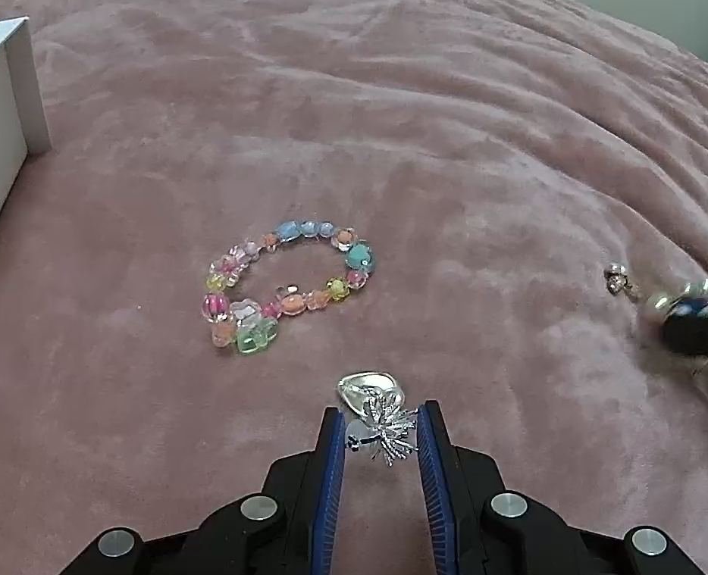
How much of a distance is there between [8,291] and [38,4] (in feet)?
1.508

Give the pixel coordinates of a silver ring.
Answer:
[366, 387]

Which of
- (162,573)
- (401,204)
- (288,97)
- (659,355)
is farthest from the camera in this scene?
(288,97)

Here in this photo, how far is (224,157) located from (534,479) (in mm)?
222

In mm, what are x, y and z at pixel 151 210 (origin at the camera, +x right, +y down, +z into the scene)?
(-104, -39, 220)

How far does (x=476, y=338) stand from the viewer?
18.9 cm

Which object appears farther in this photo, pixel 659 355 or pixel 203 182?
pixel 203 182

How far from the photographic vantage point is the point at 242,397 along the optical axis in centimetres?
16.9

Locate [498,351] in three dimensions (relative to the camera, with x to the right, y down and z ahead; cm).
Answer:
(6.0, 2.6, 18.5)

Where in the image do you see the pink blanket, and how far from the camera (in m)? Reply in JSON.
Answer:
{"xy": [370, 99], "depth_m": 0.296}

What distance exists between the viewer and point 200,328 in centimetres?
18.5

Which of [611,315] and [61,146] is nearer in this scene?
[611,315]

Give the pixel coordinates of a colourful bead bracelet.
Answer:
(286, 281)

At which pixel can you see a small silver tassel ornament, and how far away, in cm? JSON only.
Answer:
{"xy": [390, 430], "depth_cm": 15.7}

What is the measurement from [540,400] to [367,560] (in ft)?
0.299

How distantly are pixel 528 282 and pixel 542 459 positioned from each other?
85mm

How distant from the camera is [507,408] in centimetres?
16.9

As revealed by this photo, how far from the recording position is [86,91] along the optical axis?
28.8cm

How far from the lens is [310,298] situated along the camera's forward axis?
7.78 inches

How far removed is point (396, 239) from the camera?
0.721ft

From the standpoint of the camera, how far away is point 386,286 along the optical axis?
0.203m
